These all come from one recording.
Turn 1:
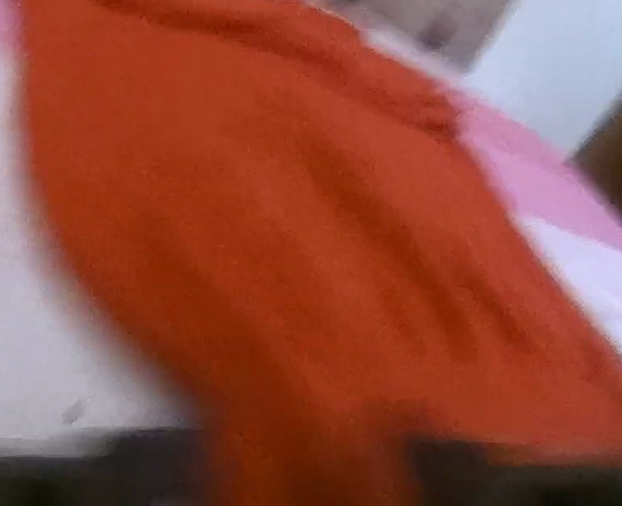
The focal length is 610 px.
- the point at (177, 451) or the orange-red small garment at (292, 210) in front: the point at (177, 451)
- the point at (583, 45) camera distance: 94 centimeters
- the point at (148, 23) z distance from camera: 34 centimeters
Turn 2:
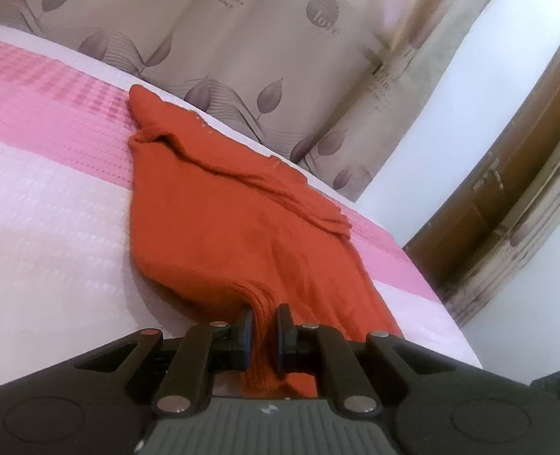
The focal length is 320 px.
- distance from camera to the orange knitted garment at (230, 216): 34 centimeters
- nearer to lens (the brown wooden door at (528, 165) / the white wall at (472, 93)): the white wall
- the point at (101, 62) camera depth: 47 centimeters
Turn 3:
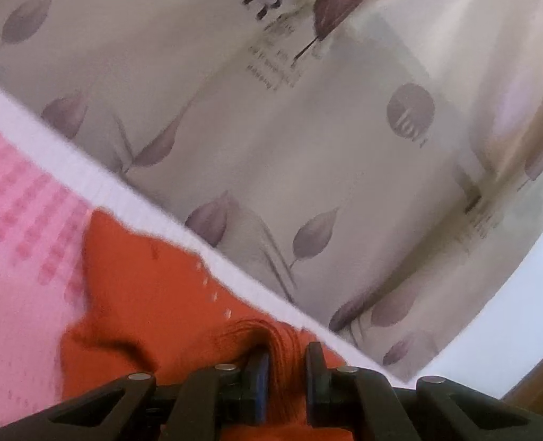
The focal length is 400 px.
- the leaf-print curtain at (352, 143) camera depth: 53 centimeters
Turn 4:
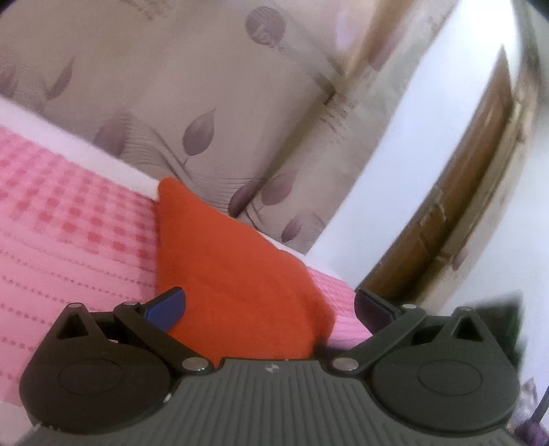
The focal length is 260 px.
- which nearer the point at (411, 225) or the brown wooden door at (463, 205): the point at (411, 225)
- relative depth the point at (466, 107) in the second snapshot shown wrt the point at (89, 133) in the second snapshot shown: 57 centimeters
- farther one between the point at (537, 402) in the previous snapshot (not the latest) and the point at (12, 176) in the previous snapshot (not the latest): the point at (537, 402) in the previous snapshot (not the latest)
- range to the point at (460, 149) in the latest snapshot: 86 centimeters
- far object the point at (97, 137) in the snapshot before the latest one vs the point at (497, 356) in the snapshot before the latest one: the point at (497, 356) in the snapshot before the latest one
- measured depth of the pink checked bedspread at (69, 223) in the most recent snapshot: 17 centimeters
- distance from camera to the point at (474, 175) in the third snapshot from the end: 108 centimeters
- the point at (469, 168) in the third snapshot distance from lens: 57 centimeters
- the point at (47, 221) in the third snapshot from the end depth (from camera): 17 centimeters
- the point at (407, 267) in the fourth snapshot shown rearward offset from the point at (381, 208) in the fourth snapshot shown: 35 centimeters
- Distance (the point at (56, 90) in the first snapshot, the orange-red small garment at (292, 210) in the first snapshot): 12 centimeters
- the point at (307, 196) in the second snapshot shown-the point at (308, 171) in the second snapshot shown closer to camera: the point at (307, 196) in the second snapshot shown
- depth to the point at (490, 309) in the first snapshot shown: 29 centimeters
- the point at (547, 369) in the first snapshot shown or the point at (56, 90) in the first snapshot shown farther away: the point at (547, 369) in the first snapshot shown
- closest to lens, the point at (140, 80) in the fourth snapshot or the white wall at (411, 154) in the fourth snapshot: the point at (140, 80) in the fourth snapshot
